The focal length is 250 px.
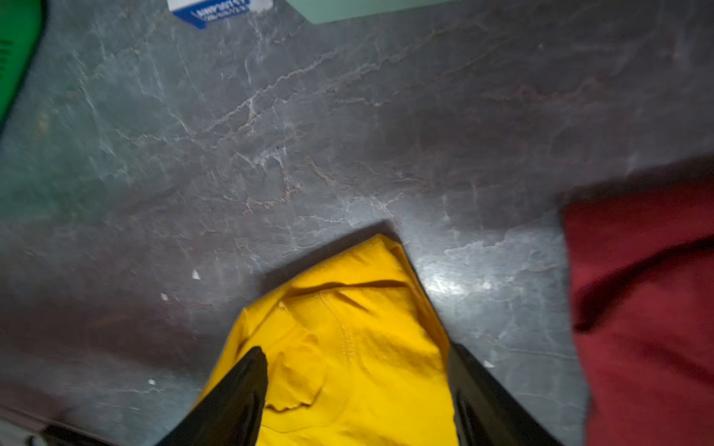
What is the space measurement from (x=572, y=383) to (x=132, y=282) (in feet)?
1.118

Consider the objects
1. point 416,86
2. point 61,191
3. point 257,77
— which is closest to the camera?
point 416,86

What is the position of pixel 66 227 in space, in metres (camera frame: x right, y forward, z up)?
(-0.269, 0.234, -0.007)

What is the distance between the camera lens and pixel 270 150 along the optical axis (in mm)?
157

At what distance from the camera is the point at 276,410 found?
0.196 m

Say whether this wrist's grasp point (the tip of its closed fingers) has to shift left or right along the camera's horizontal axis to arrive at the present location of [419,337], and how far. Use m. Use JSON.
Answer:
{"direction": "right", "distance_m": 0.040}

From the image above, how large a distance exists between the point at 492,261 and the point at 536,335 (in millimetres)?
49

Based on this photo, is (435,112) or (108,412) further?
(108,412)

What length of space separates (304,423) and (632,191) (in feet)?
0.799

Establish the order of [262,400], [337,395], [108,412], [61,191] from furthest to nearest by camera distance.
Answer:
[108,412]
[61,191]
[337,395]
[262,400]

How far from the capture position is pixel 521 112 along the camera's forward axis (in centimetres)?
11.7

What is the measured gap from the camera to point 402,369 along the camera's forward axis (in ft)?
0.522

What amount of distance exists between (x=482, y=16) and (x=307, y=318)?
17.9cm

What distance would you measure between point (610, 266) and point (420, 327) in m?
0.094

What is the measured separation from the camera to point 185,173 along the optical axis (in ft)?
0.589

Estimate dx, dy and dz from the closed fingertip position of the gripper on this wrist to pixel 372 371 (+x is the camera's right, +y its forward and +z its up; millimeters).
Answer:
(13, 70, -43)

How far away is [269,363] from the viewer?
0.188m

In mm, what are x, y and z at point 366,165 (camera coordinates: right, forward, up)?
(8, 143, 29)

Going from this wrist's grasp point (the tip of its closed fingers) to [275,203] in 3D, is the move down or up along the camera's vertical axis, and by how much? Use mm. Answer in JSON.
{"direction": "up", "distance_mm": 61}

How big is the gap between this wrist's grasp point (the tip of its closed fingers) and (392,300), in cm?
6.0

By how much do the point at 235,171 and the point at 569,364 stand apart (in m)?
0.230

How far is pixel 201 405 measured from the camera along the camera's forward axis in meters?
0.067

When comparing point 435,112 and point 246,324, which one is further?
point 246,324

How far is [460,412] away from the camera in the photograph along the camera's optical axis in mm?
84

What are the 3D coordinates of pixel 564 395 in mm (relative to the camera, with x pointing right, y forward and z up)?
(125, 147, -97)

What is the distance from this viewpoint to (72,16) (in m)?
0.170

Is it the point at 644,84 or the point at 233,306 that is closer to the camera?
the point at 644,84
